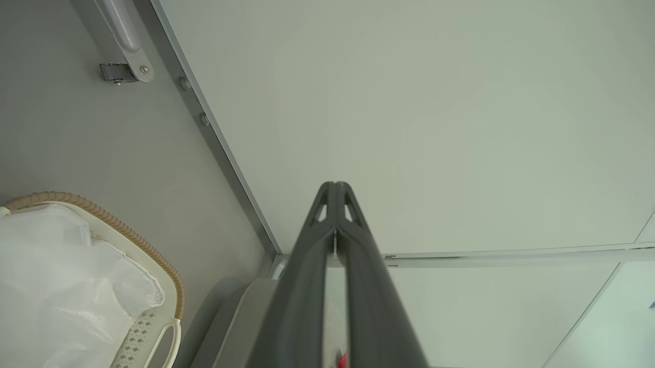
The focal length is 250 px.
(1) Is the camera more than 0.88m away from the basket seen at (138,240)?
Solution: no
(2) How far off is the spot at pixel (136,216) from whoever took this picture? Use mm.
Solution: Roughly 500mm.
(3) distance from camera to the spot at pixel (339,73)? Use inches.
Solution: Maybe 21.2in.
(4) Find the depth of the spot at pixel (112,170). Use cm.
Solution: 46.4cm from the camera.
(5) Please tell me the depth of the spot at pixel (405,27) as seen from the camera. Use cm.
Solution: About 46.7cm from the camera.
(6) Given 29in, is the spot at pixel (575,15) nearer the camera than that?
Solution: yes
